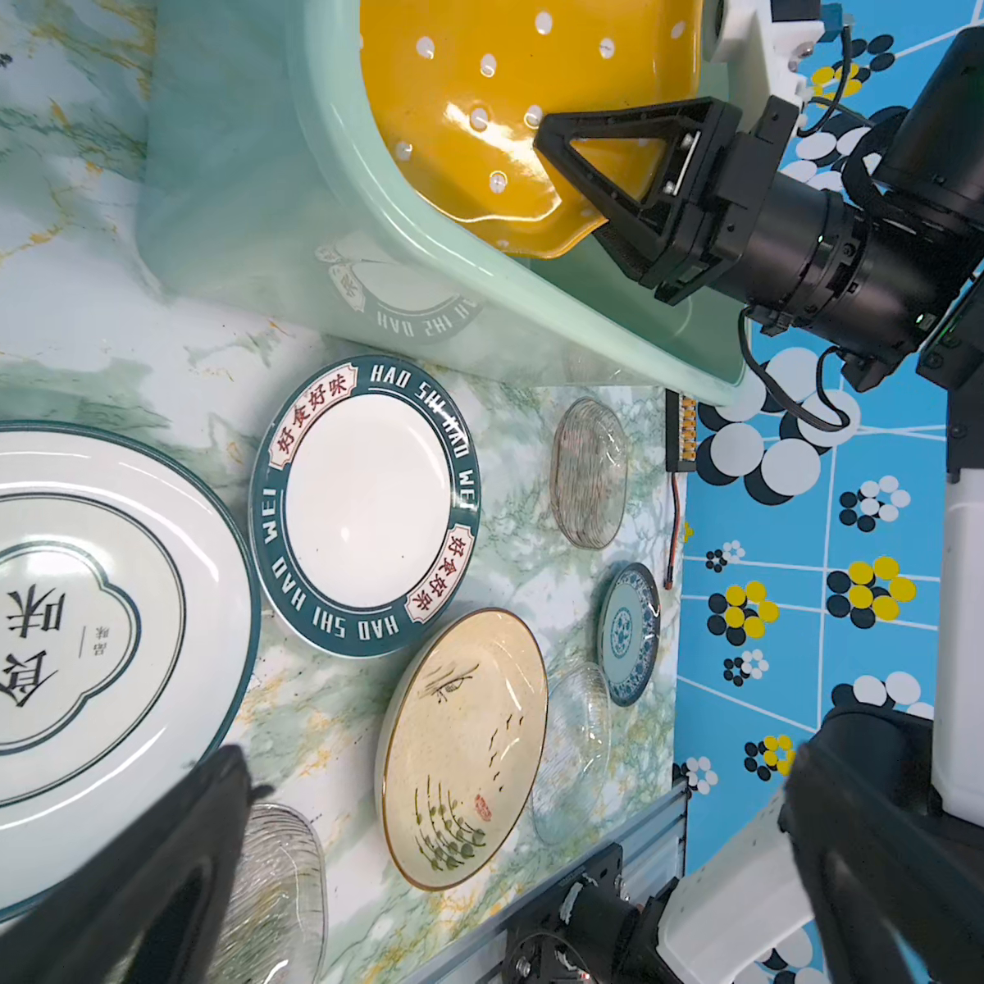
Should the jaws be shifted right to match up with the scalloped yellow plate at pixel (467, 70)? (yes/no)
no
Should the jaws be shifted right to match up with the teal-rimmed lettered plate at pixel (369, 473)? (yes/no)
no
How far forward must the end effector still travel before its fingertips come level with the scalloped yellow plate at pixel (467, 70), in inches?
~9.6 in
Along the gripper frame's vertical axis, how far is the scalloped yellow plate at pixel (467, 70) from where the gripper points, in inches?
up 4.8 in
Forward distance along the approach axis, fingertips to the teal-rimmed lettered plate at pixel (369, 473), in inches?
~10.3 in
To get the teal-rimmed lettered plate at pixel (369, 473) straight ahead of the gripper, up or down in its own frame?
down
